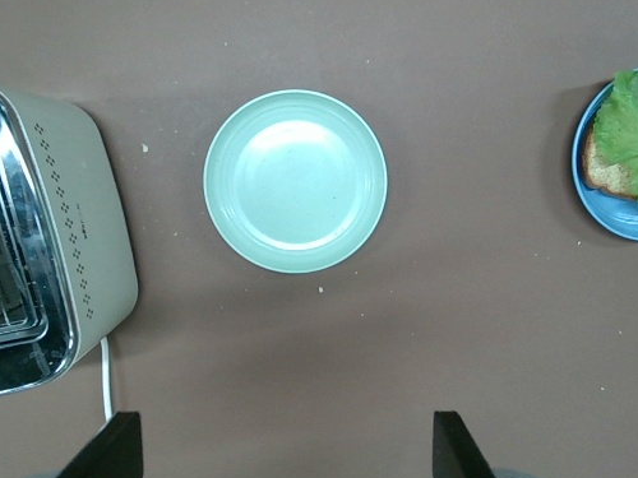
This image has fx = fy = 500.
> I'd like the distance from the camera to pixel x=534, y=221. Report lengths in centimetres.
58
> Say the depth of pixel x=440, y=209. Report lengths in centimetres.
57
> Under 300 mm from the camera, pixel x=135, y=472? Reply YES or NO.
YES
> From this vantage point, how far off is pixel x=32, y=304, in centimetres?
38
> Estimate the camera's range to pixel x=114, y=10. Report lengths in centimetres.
52
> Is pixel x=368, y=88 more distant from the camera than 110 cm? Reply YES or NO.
NO
